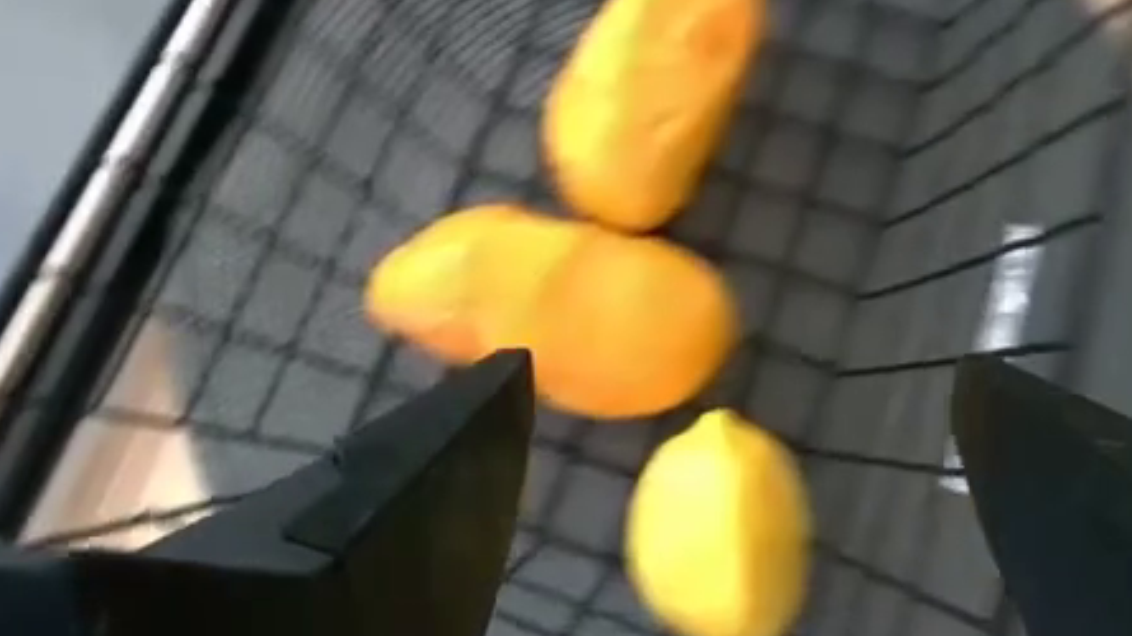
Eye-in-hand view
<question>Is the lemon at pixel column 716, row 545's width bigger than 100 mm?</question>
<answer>nope</answer>
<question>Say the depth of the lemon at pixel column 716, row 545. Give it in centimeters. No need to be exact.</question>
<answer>approx. 23 cm</answer>
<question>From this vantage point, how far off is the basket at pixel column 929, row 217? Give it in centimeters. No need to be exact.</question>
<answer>approx. 30 cm</answer>
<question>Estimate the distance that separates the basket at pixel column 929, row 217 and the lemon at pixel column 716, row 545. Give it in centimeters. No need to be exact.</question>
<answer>approx. 14 cm</answer>
